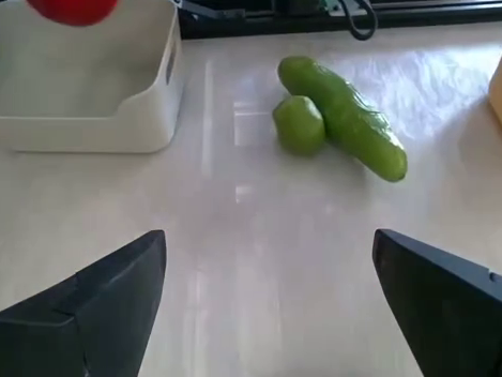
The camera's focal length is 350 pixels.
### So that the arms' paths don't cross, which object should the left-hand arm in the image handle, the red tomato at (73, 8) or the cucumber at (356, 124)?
the red tomato

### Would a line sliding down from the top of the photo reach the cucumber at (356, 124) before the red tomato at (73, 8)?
no

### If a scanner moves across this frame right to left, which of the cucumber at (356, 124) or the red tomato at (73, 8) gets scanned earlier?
the cucumber

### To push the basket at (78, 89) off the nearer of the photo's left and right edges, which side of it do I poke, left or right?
right

